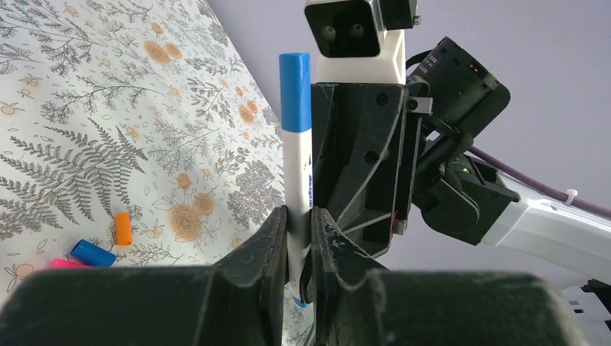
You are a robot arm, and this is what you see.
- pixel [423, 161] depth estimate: 267 millimetres
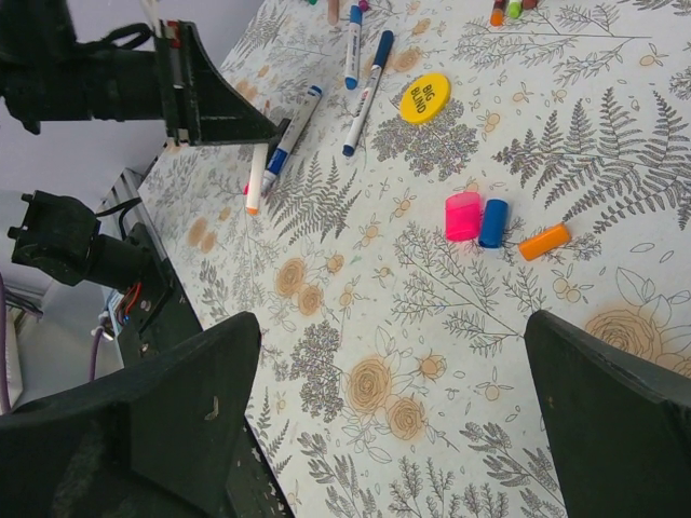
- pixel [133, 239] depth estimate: 708 millimetres
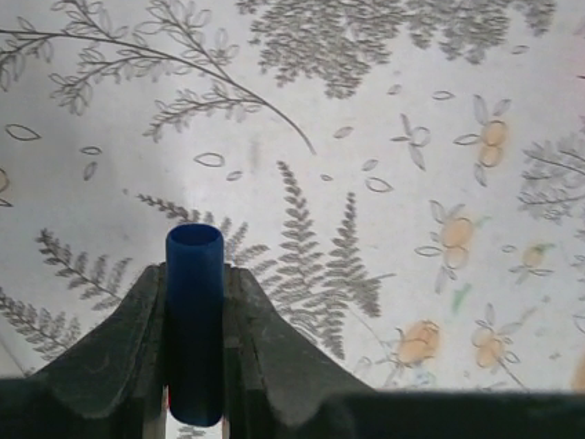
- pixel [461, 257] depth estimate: 226 millimetres
